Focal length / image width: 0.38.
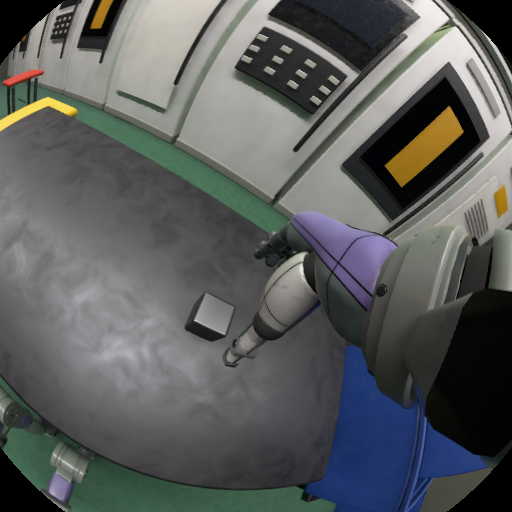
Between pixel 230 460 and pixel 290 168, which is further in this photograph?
pixel 290 168

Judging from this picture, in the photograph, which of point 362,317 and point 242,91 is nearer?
point 362,317

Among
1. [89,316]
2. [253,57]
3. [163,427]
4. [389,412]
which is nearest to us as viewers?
[163,427]

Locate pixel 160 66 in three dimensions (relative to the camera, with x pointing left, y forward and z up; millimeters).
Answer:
(761, 855, 1509)

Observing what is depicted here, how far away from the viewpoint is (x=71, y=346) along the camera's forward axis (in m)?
0.150

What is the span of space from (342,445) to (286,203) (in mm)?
1640

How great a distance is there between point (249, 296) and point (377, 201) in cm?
150.8

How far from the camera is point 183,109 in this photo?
3.876 ft

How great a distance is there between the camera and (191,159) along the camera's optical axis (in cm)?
146.2

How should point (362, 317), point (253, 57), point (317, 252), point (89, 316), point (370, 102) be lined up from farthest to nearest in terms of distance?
point (370, 102), point (253, 57), point (89, 316), point (317, 252), point (362, 317)

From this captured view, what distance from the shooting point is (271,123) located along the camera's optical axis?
1156 mm

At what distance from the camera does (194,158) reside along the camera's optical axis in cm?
149.0

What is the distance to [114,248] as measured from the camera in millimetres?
253

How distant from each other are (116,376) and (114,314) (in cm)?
8.7

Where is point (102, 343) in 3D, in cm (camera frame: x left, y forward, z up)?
(20.5, 18.1, -11.7)

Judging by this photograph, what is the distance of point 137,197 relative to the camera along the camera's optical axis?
0.320 metres

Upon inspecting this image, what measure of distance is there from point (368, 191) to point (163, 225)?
152.0 centimetres

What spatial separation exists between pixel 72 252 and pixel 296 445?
0.506 m

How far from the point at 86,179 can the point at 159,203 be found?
0.599ft

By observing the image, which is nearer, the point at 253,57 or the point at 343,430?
the point at 343,430

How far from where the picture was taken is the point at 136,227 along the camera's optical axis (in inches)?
11.50

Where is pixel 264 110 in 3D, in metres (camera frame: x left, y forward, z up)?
(-0.060, 1.093, 1.031)

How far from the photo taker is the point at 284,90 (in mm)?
928
